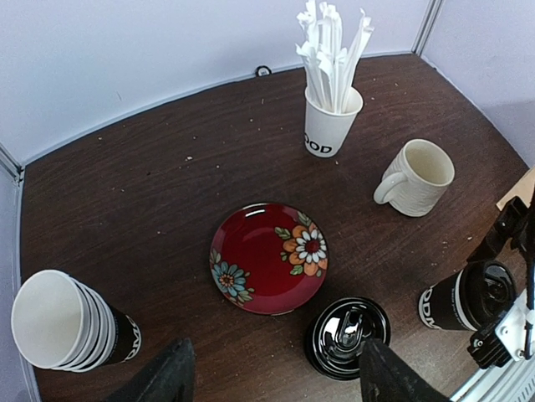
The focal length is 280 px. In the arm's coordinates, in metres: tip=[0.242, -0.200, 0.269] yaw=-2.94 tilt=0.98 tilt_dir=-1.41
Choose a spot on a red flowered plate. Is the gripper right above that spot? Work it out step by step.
Red flowered plate: at (268, 253)
Where the gripper would land: (265, 362)
Gap right in the image ~ 0.002 m
Gap up in the image ~ 0.144 m
Image right, in the arm's axes = (cos(yaw), sin(yaw)) = (cos(-2.94), sin(-2.94)) = (-0.980, -0.200)
Image up, in the arm's axes = (-sin(yaw), cos(yaw)) = (0.200, -0.980)
Move = gap right * image right + gap up * image up = 0.002 * (-0.980, -0.200) + 0.144 * (0.200, -0.980) = (0.027, -0.142) m
Goal = tip + move = (0.242, -0.200) + (0.027, -0.142) = (0.269, -0.342) m
Distance to move = sqrt(0.027**2 + (-0.142)**2) = 0.145 m
Lined up (within 0.02 m)? 0.145 >= 0.02, so no
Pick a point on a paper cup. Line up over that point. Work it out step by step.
Paper cup: at (326, 127)
Where the gripper would land: (265, 362)
Gap right in the image ~ 0.083 m
Gap up in the image ~ 0.312 m
Image right, in the arm's axes = (cos(yaw), sin(yaw)) = (cos(-2.94), sin(-2.94)) = (-0.980, -0.200)
Image up, in the arm's axes = (-sin(yaw), cos(yaw)) = (0.200, -0.980)
Move = gap right * image right + gap up * image up = 0.083 * (-0.980, -0.200) + 0.312 * (0.200, -0.980) = (-0.019, -0.322) m
Goal = tip + move = (0.242, -0.200) + (-0.019, -0.322) = (0.223, -0.522) m
Distance to move = sqrt((-0.019)**2 + (-0.322)**2) = 0.323 m
Lined up to begin with (within 0.02 m)? 0.323 >= 0.02, so no
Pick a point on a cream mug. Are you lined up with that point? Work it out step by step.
Cream mug: at (413, 173)
Where the gripper would land: (265, 362)
Gap right in the image ~ 0.201 m
Gap up in the image ~ 0.228 m
Image right, in the arm's axes = (cos(yaw), sin(yaw)) = (cos(-2.94), sin(-2.94)) = (-0.980, -0.200)
Image up, in the arm's axes = (-sin(yaw), cos(yaw)) = (0.200, -0.980)
Move = gap right * image right + gap up * image up = 0.201 * (-0.980, -0.200) + 0.228 * (0.200, -0.980) = (-0.151, -0.264) m
Goal = tip + move = (0.242, -0.200) + (-0.151, -0.264) = (0.091, -0.464) m
Distance to move = sqrt((-0.151)**2 + (-0.264)**2) = 0.304 m
Lined up (within 0.02 m)? 0.304 >= 0.02, so no
